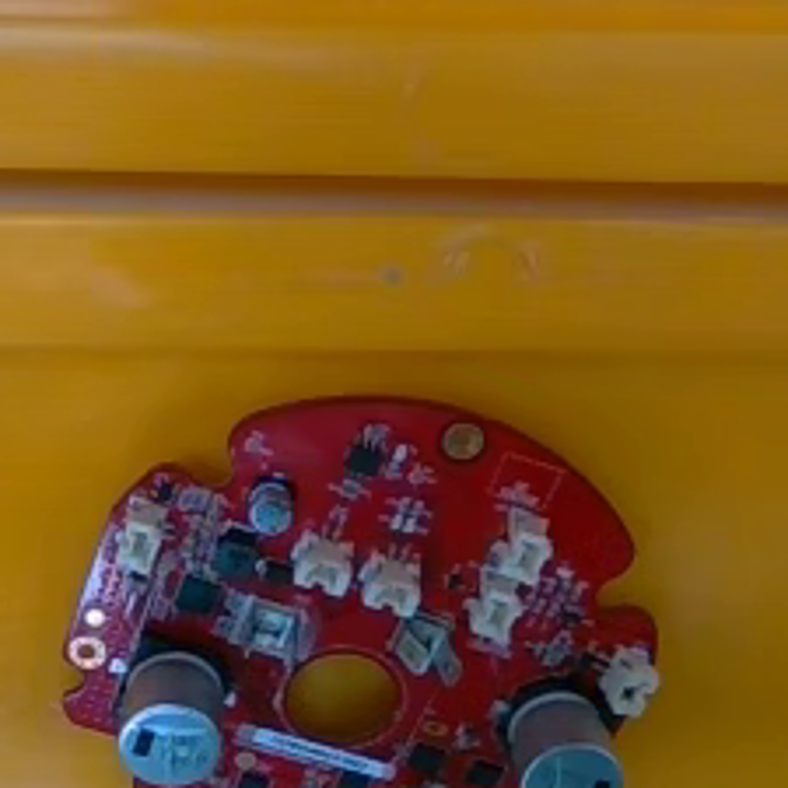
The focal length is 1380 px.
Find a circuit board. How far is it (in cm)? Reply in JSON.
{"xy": [467, 569], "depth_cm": 21.5}
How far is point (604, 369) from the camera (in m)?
0.215
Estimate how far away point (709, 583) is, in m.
0.229
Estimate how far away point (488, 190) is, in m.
0.146
